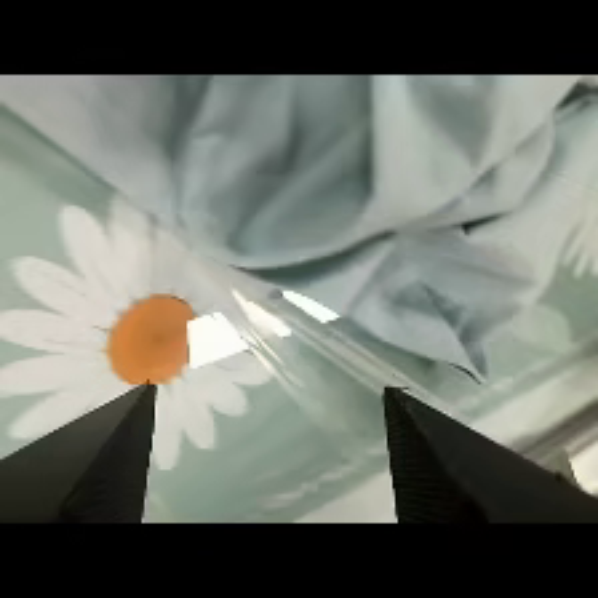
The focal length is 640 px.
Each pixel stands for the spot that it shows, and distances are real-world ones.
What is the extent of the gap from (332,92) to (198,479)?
6.85 inches

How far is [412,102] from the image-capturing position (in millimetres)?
276

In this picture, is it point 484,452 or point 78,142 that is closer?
point 484,452

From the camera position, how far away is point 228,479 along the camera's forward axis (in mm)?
297

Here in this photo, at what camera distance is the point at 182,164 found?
0.739 feet

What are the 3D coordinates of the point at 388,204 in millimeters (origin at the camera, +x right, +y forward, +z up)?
(50, 291, 48)

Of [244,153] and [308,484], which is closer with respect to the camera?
[244,153]

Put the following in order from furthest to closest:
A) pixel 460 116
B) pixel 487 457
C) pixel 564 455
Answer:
1. pixel 564 455
2. pixel 460 116
3. pixel 487 457

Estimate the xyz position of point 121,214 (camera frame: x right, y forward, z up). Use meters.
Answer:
(-0.054, 0.219, 0.032)

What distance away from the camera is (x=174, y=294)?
24.3 cm

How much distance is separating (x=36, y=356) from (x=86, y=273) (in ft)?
0.11

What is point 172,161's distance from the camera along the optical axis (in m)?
0.22

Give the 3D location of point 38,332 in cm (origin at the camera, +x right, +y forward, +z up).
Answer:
(-8.2, 21.8, -0.8)

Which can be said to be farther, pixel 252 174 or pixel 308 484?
pixel 308 484

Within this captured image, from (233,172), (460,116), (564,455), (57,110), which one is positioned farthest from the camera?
(564,455)

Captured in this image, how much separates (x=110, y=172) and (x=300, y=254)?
86 millimetres

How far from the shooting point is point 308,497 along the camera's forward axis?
337 mm

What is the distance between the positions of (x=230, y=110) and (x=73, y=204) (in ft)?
0.21

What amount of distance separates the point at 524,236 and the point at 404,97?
0.13 meters

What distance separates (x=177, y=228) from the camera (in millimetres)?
232

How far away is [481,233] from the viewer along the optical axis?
13.37 inches

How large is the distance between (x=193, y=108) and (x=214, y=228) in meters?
0.04

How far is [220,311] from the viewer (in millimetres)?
259
